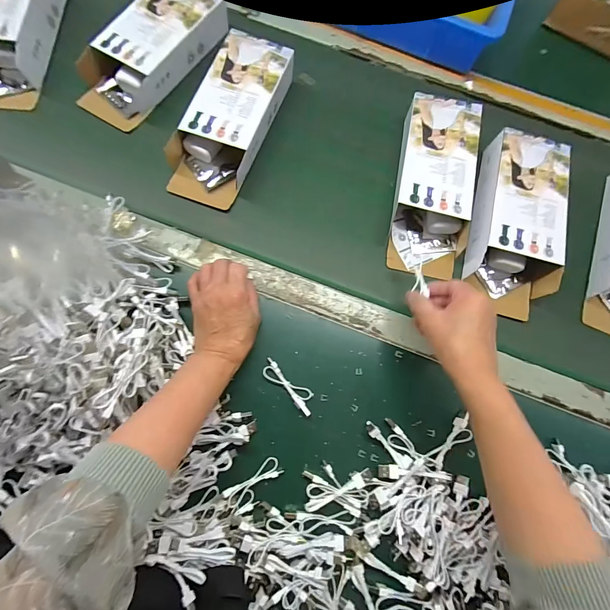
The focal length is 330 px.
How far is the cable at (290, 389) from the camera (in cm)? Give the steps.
Edges: (263, 368), (311, 413)
Actual size ≈ 7.8 cm
Size in the image = sqrt((311 - 263)^2 + (413 - 368)^2) = 66 px
Distance = focal length * actual size / size in the image = 330 * 7.8 / 66 = 39.0 cm
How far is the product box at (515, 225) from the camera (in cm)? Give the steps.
Edges: (536, 135), (504, 317)
Actual size ≈ 25.1 cm
Size in the image = sqrt((536 - 504)^2 + (317 - 135)^2) = 185 px
Distance = focal length * actual size / size in the image = 330 * 25.1 / 185 = 44.8 cm
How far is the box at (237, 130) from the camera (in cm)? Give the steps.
Edges: (264, 38), (186, 198)
Actual size ≈ 25.2 cm
Size in the image = sqrt((264 - 186)^2 + (198 - 38)^2) = 178 px
Distance = focal length * actual size / size in the image = 330 * 25.2 / 178 = 46.7 cm
